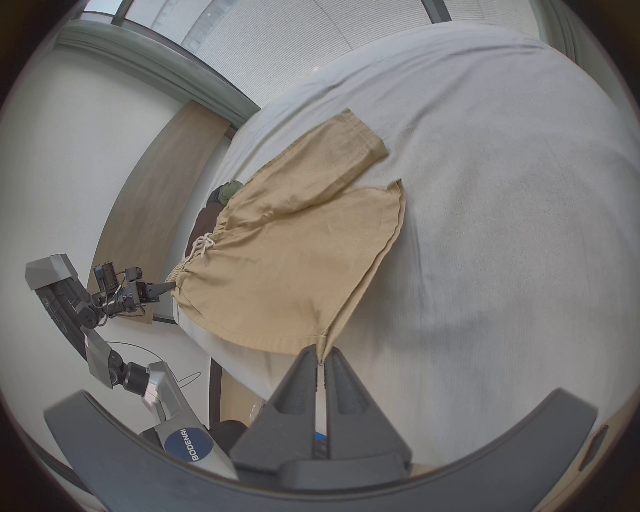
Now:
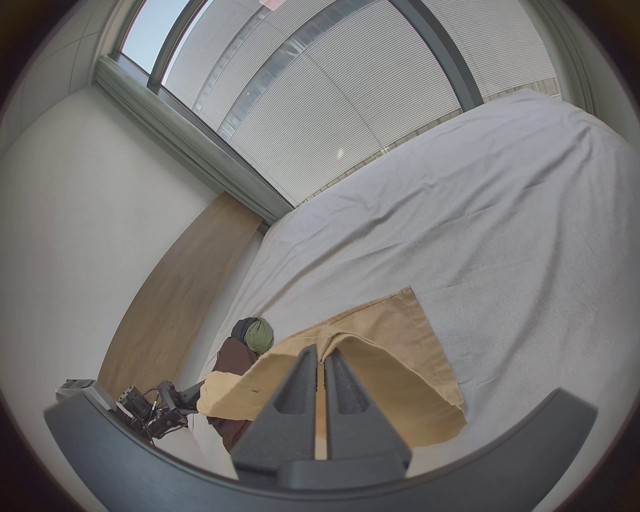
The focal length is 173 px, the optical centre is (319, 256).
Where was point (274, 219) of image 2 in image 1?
[242, 121]
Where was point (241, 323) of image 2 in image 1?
[214, 191]
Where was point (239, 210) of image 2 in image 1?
[206, 115]
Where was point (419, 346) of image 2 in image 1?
[352, 131]
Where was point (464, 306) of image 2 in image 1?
[386, 106]
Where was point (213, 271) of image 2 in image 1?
[185, 170]
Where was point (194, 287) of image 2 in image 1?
[168, 186]
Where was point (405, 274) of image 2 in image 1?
[347, 104]
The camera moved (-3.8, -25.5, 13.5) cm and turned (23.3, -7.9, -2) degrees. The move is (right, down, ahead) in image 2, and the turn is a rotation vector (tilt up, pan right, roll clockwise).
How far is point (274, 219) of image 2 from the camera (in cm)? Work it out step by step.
In image 1: (242, 121)
Lens distortion: too large to triangulate
Depth ~ 134.6 cm
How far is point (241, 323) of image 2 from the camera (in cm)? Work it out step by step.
In image 1: (214, 191)
Lens distortion: too large to triangulate
Depth ~ 59.4 cm
